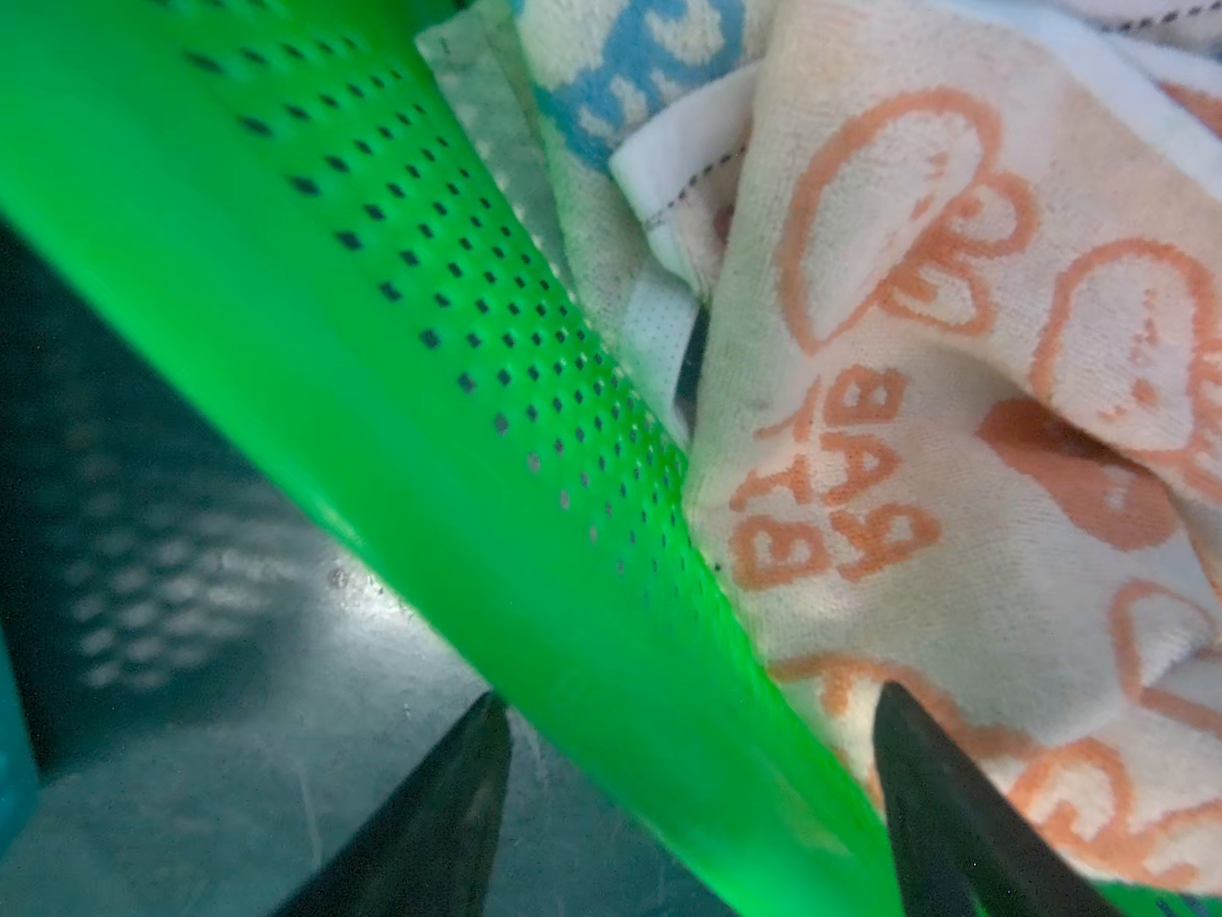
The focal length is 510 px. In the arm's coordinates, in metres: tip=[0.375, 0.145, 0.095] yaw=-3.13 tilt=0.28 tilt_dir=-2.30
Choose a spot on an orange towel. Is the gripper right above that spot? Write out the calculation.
Orange towel: at (976, 380)
Spot straight below the gripper: (626, 524)
Error right in the image ~ 0.074 m
Error up in the image ~ 0.053 m
Image right, in the arm's axes = (cos(yaw), sin(yaw)) = (cos(-3.13), sin(-3.13)) = (-1.000, -0.012)
Image up, in the arm's axes = (-sin(yaw), cos(yaw)) = (0.012, -1.000)
Move = error right * image right + error up * image up = 0.074 * (-1.000, -0.012) + 0.053 * (0.012, -1.000) = (-0.073, -0.054) m
Target = tip + move = (0.375, 0.145) + (-0.073, -0.054) = (0.302, 0.091) m
Distance to move = sqrt((-0.073)**2 + (-0.054)**2) = 0.091 m
Lined up (within 0.02 m)? 0.091 >= 0.02, so no
